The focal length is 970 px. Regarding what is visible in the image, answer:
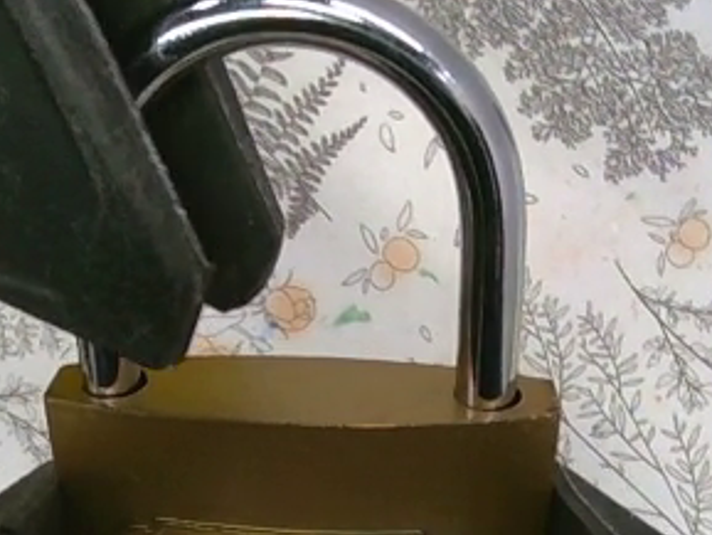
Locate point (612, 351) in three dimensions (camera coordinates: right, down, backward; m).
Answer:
(0.083, 0.027, -0.315)

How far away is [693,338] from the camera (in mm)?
309

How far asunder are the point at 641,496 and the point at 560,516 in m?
0.195

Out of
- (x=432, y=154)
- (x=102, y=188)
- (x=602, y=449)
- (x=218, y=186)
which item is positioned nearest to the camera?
(x=102, y=188)

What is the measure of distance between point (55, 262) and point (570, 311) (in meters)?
0.242

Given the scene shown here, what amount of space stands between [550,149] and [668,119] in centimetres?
3.8

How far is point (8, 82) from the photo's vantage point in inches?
3.73

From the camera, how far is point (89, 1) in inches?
4.51

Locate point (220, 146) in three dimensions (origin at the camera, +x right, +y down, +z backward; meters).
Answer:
(-0.016, -0.014, -0.117)

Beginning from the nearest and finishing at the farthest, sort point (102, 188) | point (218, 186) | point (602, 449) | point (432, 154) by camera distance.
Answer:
point (102, 188)
point (218, 186)
point (602, 449)
point (432, 154)

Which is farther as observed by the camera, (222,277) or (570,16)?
(570,16)

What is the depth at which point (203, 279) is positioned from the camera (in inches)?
4.07

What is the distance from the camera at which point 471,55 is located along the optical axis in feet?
1.105

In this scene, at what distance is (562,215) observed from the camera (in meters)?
0.324

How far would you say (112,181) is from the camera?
0.318 feet

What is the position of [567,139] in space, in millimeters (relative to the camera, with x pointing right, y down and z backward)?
(69, -41, -326)

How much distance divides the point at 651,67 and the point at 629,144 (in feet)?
0.083

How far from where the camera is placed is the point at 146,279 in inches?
3.92

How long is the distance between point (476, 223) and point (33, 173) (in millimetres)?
50

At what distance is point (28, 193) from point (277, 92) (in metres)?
0.261

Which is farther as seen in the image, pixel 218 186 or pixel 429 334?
pixel 429 334

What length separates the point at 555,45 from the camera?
330 millimetres

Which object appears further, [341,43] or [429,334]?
[429,334]
